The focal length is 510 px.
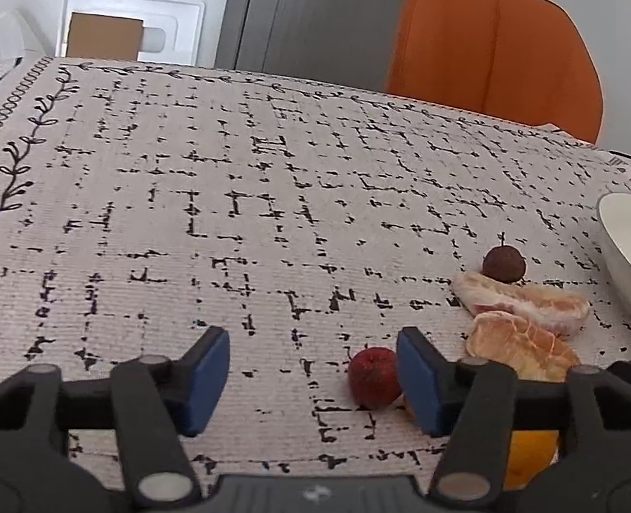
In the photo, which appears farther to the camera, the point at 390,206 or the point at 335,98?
the point at 335,98

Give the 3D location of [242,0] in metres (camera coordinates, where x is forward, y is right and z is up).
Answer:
(1.487, -0.239, 0.823)

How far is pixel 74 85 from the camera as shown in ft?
1.180

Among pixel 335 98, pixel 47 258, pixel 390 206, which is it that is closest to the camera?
pixel 47 258

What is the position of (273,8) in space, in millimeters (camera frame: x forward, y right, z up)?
(1525, -140, 808)

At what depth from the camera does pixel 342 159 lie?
36.0 centimetres

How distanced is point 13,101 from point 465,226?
1.110ft

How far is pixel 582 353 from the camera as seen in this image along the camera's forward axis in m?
0.258

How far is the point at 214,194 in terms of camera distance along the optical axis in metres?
0.287

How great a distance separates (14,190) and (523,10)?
2.880 feet

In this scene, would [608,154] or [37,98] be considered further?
[608,154]

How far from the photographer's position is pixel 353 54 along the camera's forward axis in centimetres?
168.6

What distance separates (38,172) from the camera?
26.4 centimetres

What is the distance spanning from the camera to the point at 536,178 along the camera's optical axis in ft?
1.415

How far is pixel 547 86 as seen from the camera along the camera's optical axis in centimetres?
83.5

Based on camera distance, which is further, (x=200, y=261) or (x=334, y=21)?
(x=334, y=21)

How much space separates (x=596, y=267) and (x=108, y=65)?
1.445 feet

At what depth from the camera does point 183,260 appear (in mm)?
236

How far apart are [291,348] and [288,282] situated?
1.53 inches

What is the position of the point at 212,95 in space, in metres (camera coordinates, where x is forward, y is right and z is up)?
(0.399, -0.085, 0.132)

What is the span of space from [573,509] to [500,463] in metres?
0.015

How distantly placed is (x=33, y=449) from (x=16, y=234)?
0.190m

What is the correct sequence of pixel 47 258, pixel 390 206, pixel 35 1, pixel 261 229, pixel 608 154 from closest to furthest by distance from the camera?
pixel 47 258
pixel 261 229
pixel 390 206
pixel 608 154
pixel 35 1
